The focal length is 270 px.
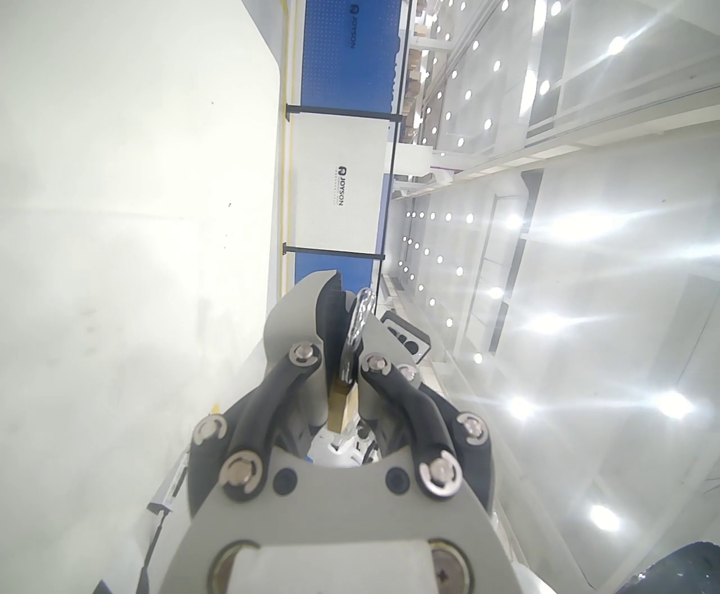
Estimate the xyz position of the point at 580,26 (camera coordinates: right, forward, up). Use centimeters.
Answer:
(302.7, 302.6, 353.9)

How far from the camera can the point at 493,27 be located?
491.6 cm

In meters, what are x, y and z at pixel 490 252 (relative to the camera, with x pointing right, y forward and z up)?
(2.850, 5.373, 0.882)

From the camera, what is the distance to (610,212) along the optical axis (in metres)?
3.054

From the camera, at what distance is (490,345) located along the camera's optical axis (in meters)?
5.314

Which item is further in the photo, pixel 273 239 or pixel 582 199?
pixel 582 199

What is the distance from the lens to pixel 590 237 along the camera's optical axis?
3321 mm

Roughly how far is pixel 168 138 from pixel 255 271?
1.081 feet

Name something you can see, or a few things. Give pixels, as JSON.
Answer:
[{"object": "silver shackle", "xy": [360, 314]}]

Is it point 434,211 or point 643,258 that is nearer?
point 643,258

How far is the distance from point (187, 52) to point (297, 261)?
2920mm

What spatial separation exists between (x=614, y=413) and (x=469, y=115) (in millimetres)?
6248

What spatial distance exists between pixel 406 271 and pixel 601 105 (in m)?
5.789

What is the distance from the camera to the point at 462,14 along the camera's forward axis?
5476 mm

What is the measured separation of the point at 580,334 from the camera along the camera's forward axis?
3429 mm

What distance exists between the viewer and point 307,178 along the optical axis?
2.828 m

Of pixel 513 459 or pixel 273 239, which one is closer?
pixel 273 239

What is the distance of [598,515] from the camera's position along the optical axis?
9.754 ft
